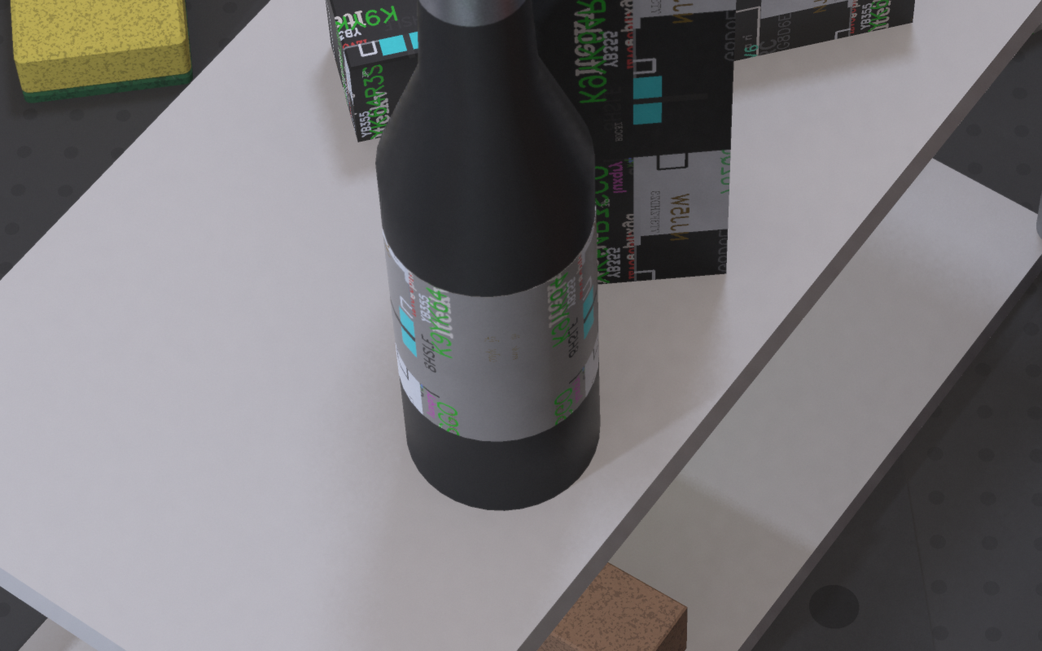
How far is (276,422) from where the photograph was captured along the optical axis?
1.02 meters

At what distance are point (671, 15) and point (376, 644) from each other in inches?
8.08

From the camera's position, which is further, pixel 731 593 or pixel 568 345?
pixel 731 593

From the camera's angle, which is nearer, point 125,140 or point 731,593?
point 731,593

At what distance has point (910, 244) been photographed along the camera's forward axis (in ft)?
4.21

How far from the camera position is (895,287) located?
4.177 ft

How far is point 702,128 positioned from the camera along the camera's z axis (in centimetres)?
98.1

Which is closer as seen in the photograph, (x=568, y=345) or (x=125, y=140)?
(x=568, y=345)

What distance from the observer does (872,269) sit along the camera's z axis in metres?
1.28

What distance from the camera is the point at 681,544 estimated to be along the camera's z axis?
1.21m

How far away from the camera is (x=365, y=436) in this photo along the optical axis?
1.02 meters

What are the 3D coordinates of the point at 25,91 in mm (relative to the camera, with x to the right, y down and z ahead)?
(-202, -95, 1348)

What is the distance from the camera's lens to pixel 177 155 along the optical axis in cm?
108.0

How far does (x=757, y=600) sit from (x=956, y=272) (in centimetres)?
16.5

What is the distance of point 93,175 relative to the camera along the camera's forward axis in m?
1.33

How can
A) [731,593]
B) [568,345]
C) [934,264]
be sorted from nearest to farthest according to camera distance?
[568,345] → [731,593] → [934,264]

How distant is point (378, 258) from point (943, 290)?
0.989 feet

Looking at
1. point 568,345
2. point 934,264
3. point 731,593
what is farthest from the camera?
point 934,264

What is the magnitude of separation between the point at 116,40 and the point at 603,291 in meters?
0.36

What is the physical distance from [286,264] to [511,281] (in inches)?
6.68

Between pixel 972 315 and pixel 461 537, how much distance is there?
33.7 centimetres

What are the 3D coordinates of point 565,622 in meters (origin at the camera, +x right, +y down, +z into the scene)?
(0.016, 0.104, 1.160)

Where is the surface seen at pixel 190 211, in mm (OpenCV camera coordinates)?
(-107, -37, 1067)
